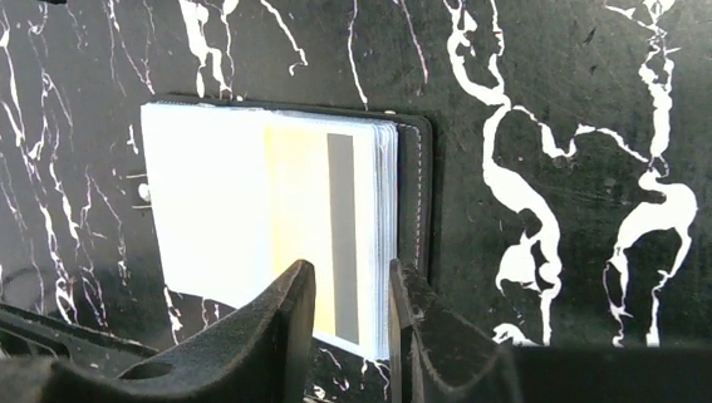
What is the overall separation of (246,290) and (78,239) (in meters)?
0.176

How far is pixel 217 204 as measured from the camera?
0.253 m

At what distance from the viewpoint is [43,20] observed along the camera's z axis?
33.0 cm

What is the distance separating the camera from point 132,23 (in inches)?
11.04

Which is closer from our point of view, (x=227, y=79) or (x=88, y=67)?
(x=227, y=79)

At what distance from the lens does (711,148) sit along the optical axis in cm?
14.5

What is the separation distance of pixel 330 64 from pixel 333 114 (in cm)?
1.9

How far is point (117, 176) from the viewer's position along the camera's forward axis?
12.71 inches

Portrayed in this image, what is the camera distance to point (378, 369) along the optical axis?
0.236m

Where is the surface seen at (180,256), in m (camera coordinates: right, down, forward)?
(-0.088, 0.028, 0.276)

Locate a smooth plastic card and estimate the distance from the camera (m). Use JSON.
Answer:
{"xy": [308, 227], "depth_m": 0.222}

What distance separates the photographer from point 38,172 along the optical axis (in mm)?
381

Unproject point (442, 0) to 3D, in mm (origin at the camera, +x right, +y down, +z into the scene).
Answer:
(29, -67, 181)

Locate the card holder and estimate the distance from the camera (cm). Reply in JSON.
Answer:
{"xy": [415, 202], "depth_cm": 20.4}

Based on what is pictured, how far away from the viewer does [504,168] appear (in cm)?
18.1

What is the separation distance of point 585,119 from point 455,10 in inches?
2.19

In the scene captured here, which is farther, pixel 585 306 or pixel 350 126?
pixel 350 126

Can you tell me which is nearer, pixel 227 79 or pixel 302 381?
pixel 302 381

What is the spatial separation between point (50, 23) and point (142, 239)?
138 millimetres
